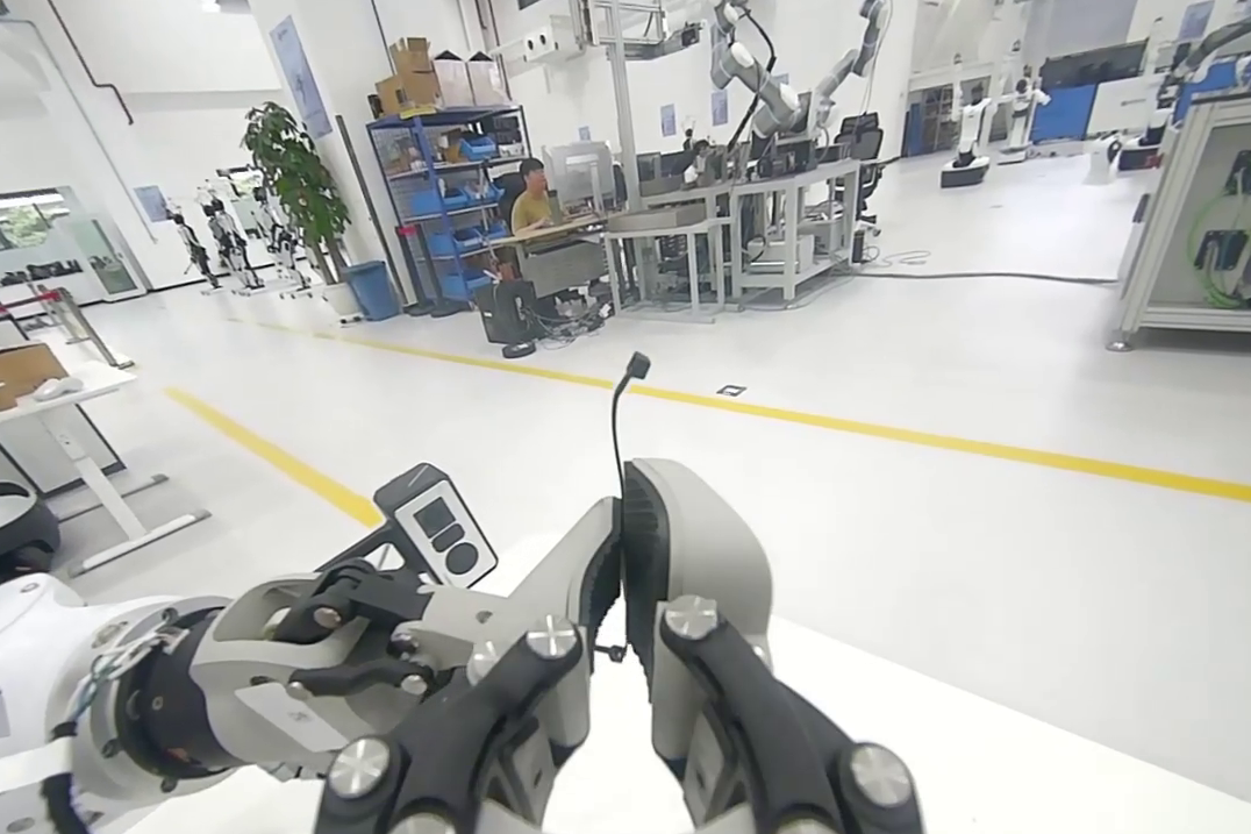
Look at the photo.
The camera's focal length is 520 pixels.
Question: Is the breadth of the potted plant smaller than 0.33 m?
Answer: No.

